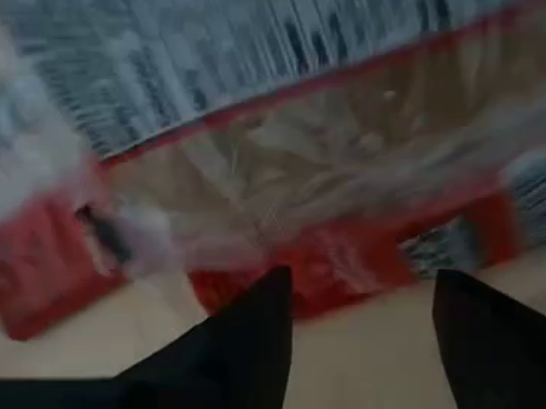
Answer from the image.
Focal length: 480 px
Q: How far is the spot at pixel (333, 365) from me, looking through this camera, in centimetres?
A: approx. 12.4 centimetres
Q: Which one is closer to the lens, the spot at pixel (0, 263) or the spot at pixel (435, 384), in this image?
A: the spot at pixel (435, 384)
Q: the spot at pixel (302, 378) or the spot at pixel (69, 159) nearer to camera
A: the spot at pixel (302, 378)
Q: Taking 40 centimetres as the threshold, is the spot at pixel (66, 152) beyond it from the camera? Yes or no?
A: no
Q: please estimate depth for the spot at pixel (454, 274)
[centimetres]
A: approx. 9.6 centimetres
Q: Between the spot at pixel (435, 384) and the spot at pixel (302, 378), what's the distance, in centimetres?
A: approx. 3.4 centimetres
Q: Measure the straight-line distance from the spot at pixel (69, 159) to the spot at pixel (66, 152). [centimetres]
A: approx. 0.3 centimetres
